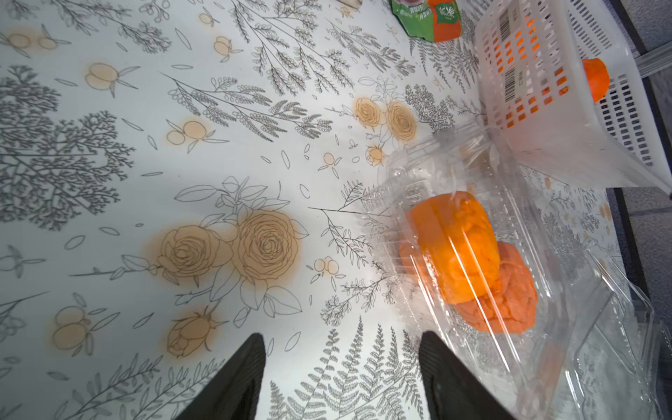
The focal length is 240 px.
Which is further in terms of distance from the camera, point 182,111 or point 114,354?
point 182,111

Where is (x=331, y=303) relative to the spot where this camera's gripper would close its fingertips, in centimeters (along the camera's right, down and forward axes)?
(-0.5, 1.0, 6.7)

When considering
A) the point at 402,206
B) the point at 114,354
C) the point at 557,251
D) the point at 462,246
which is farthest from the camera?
the point at 557,251

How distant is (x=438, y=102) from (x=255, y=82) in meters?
0.208

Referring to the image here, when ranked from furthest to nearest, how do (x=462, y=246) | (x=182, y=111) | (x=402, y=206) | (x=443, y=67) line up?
(x=443, y=67) → (x=402, y=206) → (x=462, y=246) → (x=182, y=111)

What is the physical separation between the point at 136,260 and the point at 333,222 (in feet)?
0.370

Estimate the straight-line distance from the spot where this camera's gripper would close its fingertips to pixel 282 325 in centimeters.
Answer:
6.1

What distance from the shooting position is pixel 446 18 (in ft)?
0.982

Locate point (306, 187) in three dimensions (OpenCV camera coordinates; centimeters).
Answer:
(-2.4, -1.4, 16.9)

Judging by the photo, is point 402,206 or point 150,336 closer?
point 150,336

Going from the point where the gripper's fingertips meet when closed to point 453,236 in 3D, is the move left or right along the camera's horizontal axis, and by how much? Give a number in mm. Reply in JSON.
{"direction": "right", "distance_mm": 78}

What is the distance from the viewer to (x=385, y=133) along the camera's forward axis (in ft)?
0.727

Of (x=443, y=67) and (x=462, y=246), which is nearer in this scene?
(x=462, y=246)

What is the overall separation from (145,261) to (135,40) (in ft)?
0.385

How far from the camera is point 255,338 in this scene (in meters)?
0.089

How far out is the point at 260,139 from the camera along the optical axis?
0.160 meters

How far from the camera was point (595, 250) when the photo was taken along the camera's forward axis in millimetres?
433

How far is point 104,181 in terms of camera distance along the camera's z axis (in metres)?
0.116

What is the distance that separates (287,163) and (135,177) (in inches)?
3.28

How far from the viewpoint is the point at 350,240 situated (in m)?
0.179

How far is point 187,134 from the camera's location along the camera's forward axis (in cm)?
13.8

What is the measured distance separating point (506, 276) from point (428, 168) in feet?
0.371

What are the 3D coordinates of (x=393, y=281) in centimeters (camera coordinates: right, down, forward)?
(4.4, 5.5, 19.2)

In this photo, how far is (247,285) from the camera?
138 mm

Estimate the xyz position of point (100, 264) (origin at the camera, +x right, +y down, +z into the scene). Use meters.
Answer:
(-0.111, 0.024, 0.109)

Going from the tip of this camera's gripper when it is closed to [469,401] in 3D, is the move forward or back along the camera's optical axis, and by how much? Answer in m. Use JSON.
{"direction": "back", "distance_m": 0.034}

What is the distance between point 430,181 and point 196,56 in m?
0.213
